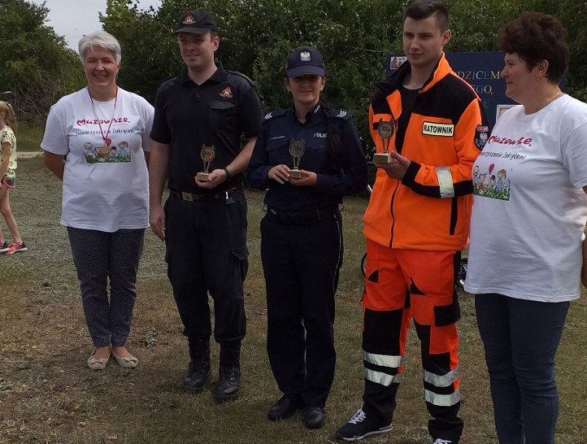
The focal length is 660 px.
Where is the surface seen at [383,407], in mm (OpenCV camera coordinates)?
(498, 1031, 3671)

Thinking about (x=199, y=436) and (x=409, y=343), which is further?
(x=409, y=343)

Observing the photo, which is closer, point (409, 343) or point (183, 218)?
point (183, 218)

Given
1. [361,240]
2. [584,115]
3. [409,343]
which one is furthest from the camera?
[361,240]

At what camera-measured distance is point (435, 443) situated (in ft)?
11.2

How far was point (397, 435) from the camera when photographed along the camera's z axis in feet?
12.3

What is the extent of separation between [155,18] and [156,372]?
42.9ft

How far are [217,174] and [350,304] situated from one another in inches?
115

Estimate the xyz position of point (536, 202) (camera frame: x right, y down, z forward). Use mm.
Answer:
(1037, -81, 2834)

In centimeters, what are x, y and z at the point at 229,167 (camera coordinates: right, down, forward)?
(-39, -33, 405)

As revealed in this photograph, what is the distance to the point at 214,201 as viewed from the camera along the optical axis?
411 centimetres

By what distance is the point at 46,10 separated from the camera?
41360 mm

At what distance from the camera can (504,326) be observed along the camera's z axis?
3.06m

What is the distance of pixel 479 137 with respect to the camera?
318 centimetres

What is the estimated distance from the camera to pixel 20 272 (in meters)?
7.23

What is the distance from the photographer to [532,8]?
1332 centimetres

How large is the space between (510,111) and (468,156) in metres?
0.28

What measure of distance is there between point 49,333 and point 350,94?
9.66m

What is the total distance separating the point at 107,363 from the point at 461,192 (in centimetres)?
290

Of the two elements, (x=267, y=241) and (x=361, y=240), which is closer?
(x=267, y=241)

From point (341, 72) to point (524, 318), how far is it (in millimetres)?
11253

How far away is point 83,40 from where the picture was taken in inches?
171

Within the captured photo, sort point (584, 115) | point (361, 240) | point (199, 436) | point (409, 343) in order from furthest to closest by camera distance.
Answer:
point (361, 240), point (409, 343), point (199, 436), point (584, 115)
